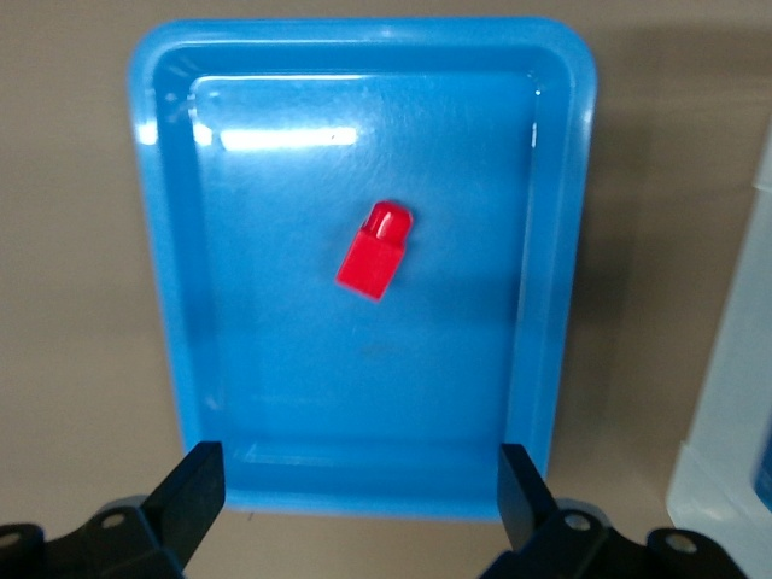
**Question:** i wonder if the red block is wider than 1.8 centimetres
**Answer:** yes

**Question:** Roughly how long would you say the red block is? Round it. Answer in a sentence.
**Answer:** The true length of the red block, not its pixel size, is 6 centimetres.

**Question:** Camera distance of the red block? Round it. Answer in a sentence.
**Answer:** The red block has a depth from the camera of 29 centimetres.

**Question:** Tell me how far into the scene the blue tray sits, measured from the camera. Round it. Answer in a sentence.
**Answer:** The distance between the camera and the blue tray comes out to 36 centimetres.

